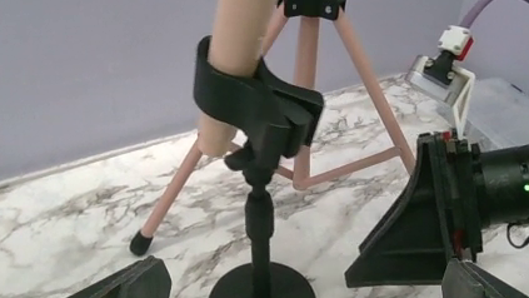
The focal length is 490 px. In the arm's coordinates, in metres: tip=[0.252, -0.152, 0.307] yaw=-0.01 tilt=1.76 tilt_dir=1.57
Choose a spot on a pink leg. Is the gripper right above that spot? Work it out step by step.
Pink leg: pixel (188, 167)
Spot straight below the gripper: below the image
Error right in the image: about -0.120 m
Error up in the image: about 0.315 m
Image right, in the arm's axes = (cos(yaw), sin(yaw)) = (cos(-0.01), sin(-0.01)) = (1.000, -0.010)
Image up, in the arm's axes = (-sin(yaw), cos(yaw)) = (0.010, 1.000)
Move = error right * image right + error up * image up = -0.120 * (1.000, -0.010) + 0.315 * (0.010, 1.000) = (-0.117, 0.316) m
Goal = tip + move = (0.252, -0.152) + (-0.117, 0.316) = (0.135, 0.164) m
Length of the move = sqrt((-0.117)^2 + 0.316^2) = 0.337 m
Lined up (within 0.02 m)? 0.337 >= 0.02, so no
